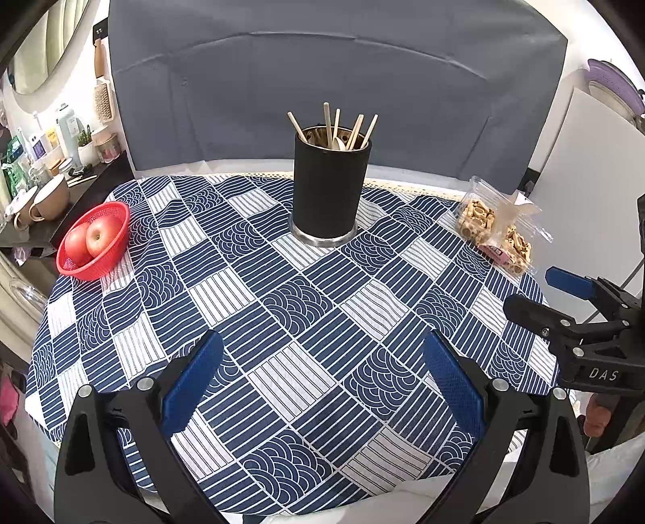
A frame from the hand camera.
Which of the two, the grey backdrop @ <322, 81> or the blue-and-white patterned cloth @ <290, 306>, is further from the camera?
That's the grey backdrop.
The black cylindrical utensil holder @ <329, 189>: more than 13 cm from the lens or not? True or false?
true
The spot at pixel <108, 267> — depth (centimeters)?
It's roughly 29.9 cm from the lens.
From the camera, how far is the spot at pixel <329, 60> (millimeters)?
I'd say 379 mm.
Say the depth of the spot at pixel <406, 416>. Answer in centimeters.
Roughly 23.7 cm from the viewpoint.
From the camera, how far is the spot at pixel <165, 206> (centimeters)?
Maybe 42.9 cm.
